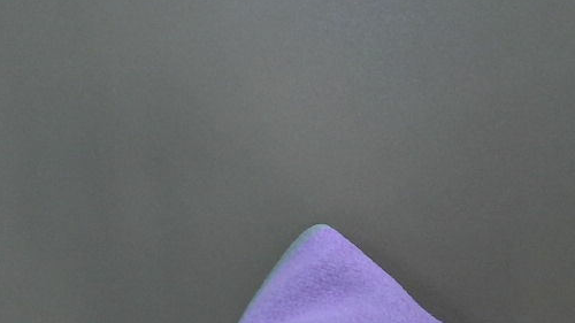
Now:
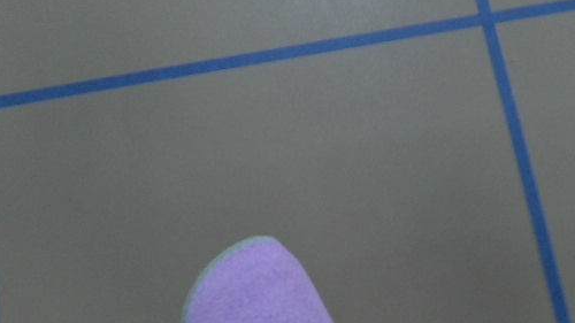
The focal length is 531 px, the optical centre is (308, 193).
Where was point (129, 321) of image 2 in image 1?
[201, 215]
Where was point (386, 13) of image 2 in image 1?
out of view
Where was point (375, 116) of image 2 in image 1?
out of view
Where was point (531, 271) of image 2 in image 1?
out of view
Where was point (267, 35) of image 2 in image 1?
out of view
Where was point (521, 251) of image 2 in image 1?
out of view
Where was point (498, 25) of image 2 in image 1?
out of view
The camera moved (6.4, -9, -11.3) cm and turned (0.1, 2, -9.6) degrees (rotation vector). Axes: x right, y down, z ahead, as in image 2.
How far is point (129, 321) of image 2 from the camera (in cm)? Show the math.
Same point in image 1: (201, 215)
Lens distortion: small
Without the rotation = (201, 215) rotated by (-0.1, -2, 9.6) degrees = (179, 196)
Parallax in y = 196 - 321 = -125 px
Pixels from centre = 196 - 193 = 3 px
Depth = (focal length * move down - pixels from centre * move ahead) / parallax = (531 * (-9) - 3 * (-11.3)) / (-125) = (-4779 - (-33.9)) / (-125) = -4745.1 / (-125) = 38.0 cm
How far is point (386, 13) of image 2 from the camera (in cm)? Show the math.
Same point in image 1: out of view, so can't triangulate
Depth ≈ 42.0 cm
